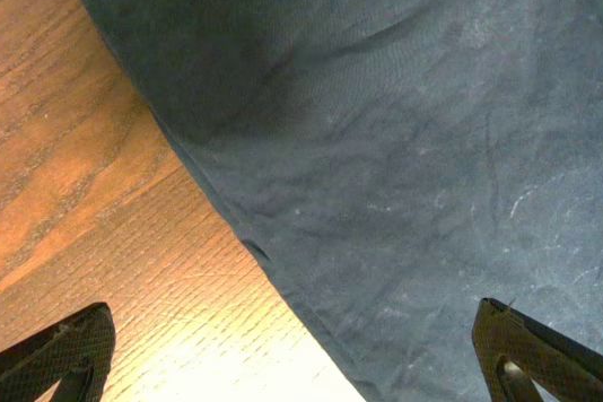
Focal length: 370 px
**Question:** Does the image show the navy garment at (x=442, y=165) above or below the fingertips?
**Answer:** above

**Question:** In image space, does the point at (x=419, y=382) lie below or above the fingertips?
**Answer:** below

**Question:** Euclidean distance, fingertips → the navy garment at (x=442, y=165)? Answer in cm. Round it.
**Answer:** 16 centimeters

